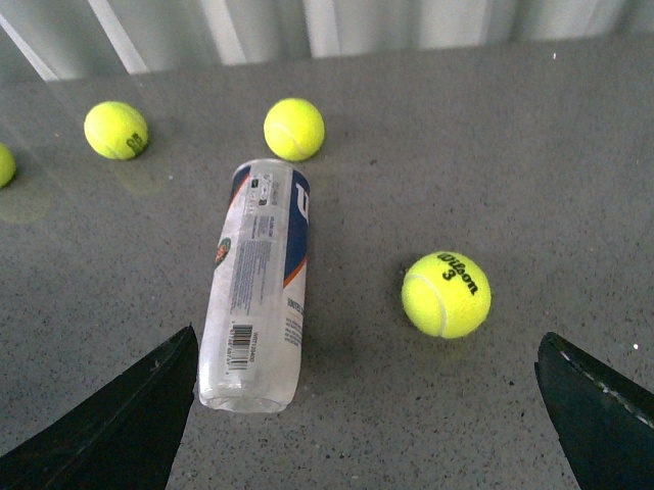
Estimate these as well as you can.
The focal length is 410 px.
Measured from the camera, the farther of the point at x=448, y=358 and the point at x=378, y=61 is the point at x=378, y=61.
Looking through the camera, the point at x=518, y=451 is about 277 mm away.
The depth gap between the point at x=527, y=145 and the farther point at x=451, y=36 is 131 mm.
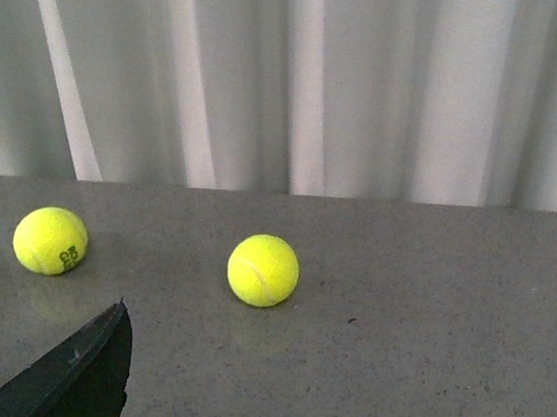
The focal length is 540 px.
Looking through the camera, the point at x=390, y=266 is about 579 mm away.
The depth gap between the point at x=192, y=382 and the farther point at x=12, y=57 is 242 mm.
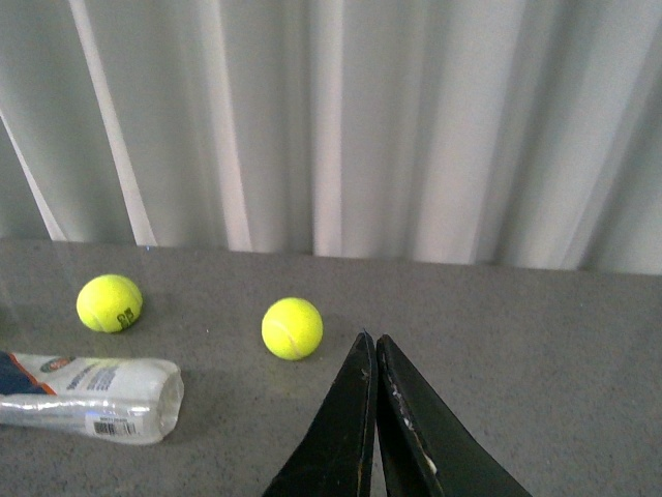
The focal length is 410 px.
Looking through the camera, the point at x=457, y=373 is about 453 mm away.
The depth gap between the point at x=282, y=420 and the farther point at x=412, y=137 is 180 mm.
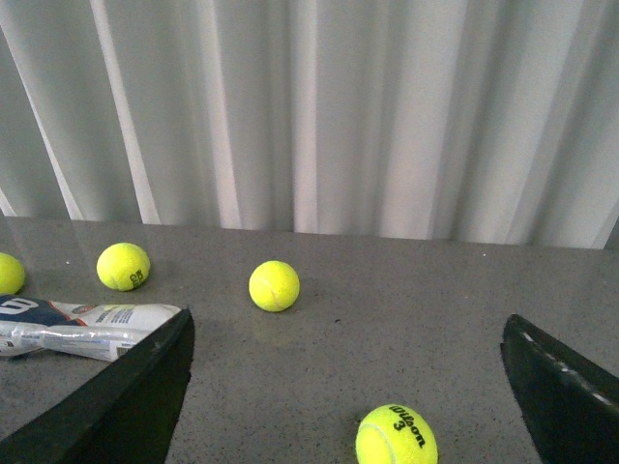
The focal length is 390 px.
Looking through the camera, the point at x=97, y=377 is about 74 mm away.
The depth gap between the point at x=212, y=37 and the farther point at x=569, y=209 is 130 mm.
